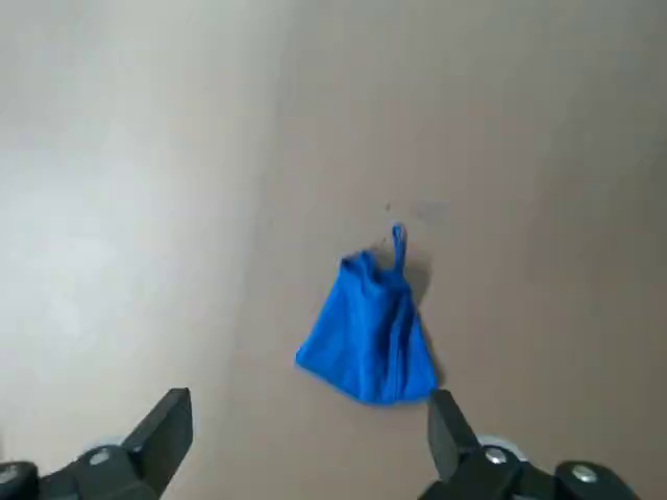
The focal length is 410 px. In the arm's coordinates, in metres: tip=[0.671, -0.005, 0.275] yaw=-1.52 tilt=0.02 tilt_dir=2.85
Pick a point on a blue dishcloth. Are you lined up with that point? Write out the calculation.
Blue dishcloth: at (365, 346)
Going straight down, the gripper lands at: (329, 269)
Error right in the picture ≈ 0.037 m
Error up in the picture ≈ -0.080 m
Picture right, in the arm's axes = (cos(yaw), sin(yaw)) = (cos(-1.52), sin(-1.52)) = (0.051, -0.999)
Picture up, in the arm's axes = (-sin(yaw), cos(yaw)) = (0.999, 0.051)
Move = error right × picture right + error up × picture up = 0.037 × (0.051, -0.999) + (-0.080) × (0.999, 0.051) = (-0.078, -0.041) m
Goal = tip + move = (0.671, -0.005) + (-0.078, -0.041) = (0.593, -0.046) m
Length of the move = √((-0.078)² + (-0.041)²) = 0.088 m
Lined up (within 0.02 m)? 0.088 ≥ 0.02, so no
